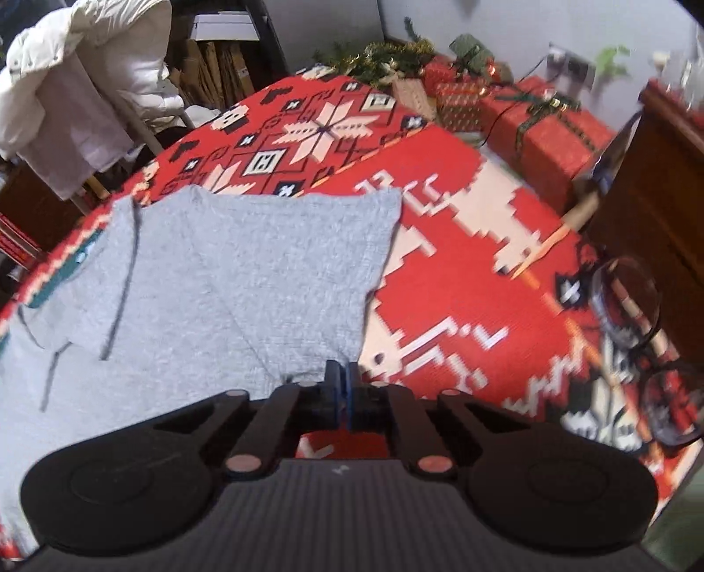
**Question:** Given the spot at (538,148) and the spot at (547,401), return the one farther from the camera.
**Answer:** spot at (538,148)

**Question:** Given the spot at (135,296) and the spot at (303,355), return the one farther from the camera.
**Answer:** spot at (135,296)

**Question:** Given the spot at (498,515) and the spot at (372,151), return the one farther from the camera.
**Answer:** spot at (372,151)

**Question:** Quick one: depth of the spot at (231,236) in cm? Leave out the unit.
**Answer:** 23.6

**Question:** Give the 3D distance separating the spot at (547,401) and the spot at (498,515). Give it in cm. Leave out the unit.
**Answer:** 13.6

